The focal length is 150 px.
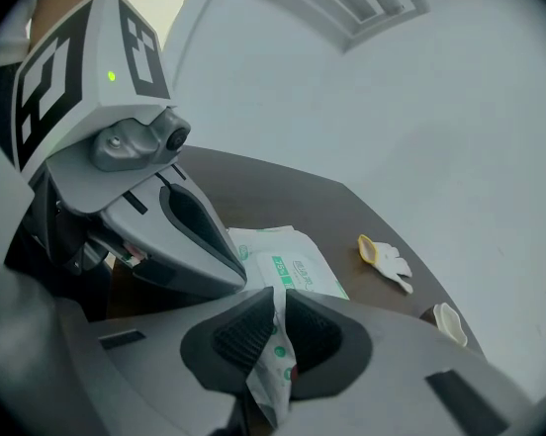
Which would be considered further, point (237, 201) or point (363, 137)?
point (363, 137)

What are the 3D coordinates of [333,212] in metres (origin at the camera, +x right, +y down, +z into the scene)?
(0.183, -0.017, 0.431)

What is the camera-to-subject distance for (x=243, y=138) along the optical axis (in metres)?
0.96

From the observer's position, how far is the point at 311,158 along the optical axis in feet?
3.43

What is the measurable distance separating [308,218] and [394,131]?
2.287ft

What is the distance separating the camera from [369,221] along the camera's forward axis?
497mm

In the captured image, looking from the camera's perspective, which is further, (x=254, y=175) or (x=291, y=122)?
(x=291, y=122)

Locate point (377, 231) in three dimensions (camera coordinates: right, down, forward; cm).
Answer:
(36.1, 5.0, 45.3)

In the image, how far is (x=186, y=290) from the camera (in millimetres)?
82

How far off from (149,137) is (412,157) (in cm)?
83.8

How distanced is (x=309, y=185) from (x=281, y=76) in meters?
0.88

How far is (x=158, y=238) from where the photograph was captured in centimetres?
6.4

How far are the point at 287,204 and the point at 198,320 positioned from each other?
1.043ft

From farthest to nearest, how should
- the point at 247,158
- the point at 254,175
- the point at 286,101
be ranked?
the point at 286,101 > the point at 247,158 > the point at 254,175

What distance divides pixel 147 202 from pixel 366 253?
0.36 meters

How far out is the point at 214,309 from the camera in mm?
71

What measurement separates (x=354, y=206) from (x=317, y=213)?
29.4 centimetres

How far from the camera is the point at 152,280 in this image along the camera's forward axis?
66mm

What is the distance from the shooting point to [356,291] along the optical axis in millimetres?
216

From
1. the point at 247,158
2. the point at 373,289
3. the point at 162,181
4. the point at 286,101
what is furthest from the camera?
the point at 286,101

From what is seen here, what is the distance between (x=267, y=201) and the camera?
1.099 feet

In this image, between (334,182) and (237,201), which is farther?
(334,182)

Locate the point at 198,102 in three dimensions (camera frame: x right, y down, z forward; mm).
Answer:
(-466, -709, 730)
